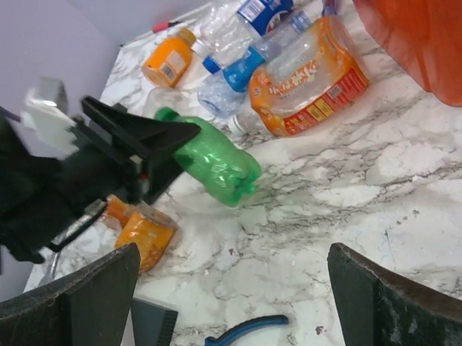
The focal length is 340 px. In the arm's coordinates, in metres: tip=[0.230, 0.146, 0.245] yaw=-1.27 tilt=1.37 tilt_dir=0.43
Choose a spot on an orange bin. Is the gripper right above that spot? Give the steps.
Orange bin: pixel (453, 46)
Going straight down, the gripper lands at: (368, 317)
Offset right in the picture ~ 0.130 m
Offset up in the picture ~ 0.196 m
Picture right, in the arm's axes = (cos(yaw), sin(yaw)) = (cos(-1.27), sin(-1.27)) = (0.296, -0.955)
Picture up, in the arm's axes = (-sin(yaw), cos(yaw)) = (0.955, 0.296)
Move = offset right * picture right + offset up * picture up = 0.130 * (0.296, -0.955) + 0.196 * (0.955, 0.296) = (0.226, -0.066) m
Goal = tip + move = (0.230, 0.146) + (0.226, -0.066) = (0.456, 0.080) m
Length of the move = sqrt(0.226**2 + (-0.066)**2) = 0.235 m
Lined up (within 0.02 m)? 0.235 >= 0.02, so no
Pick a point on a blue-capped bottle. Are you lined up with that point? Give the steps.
Blue-capped bottle: pixel (222, 91)
Going straight down, the gripper lands at: (368, 317)
Offset right in the picture ~ -0.151 m
Offset up in the picture ~ 0.341 m
Picture right, in the arm's axes = (cos(yaw), sin(yaw)) = (cos(-1.27), sin(-1.27)) = (0.296, -0.955)
Picture up, in the arm's axes = (-sin(yaw), cos(yaw)) = (0.955, 0.296)
Move = offset right * picture right + offset up * picture up = -0.151 * (0.296, -0.955) + 0.341 * (0.955, 0.296) = (0.281, 0.245) m
Goal = tip + move = (0.230, 0.146) + (0.281, 0.245) = (0.511, 0.391) m
Length of the move = sqrt(0.281**2 + 0.245**2) = 0.373 m
Lined up (within 0.02 m)? 0.373 >= 0.02, so no
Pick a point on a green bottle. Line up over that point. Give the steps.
Green bottle: pixel (228, 171)
Going straight down, the gripper lands at: (368, 317)
Offset right in the picture ~ -0.095 m
Offset up in the picture ~ 0.146 m
Picture right, in the arm's axes = (cos(yaw), sin(yaw)) = (cos(-1.27), sin(-1.27)) = (0.296, -0.955)
Picture up, in the arm's axes = (-sin(yaw), cos(yaw)) = (0.955, 0.296)
Move = offset right * picture right + offset up * picture up = -0.095 * (0.296, -0.955) + 0.146 * (0.955, 0.296) = (0.111, 0.134) m
Goal = tip + move = (0.230, 0.146) + (0.111, 0.134) = (0.341, 0.280) m
Length of the move = sqrt(0.111**2 + 0.134**2) = 0.174 m
Lined up to begin with (within 0.02 m)? 0.174 >= 0.02, so no
